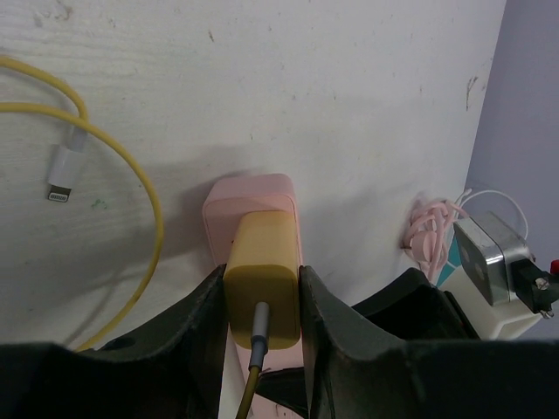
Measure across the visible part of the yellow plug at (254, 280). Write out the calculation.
True size ≈ 2.6 cm
Edges: (224, 281), (297, 279)
Size in pixels = √((297 - 224)² + (281 - 279)²) = 73 px
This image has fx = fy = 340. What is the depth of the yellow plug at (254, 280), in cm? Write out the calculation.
Distance from the camera = focal length × true size / size in pixels = 340 × 2.6 / 73 = 12.1 cm
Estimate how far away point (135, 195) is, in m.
0.15
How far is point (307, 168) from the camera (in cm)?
23.4
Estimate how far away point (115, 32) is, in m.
0.12
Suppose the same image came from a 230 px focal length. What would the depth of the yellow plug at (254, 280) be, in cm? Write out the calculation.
Distance from the camera = focal length × true size / size in pixels = 230 × 2.6 / 73 = 8.2 cm
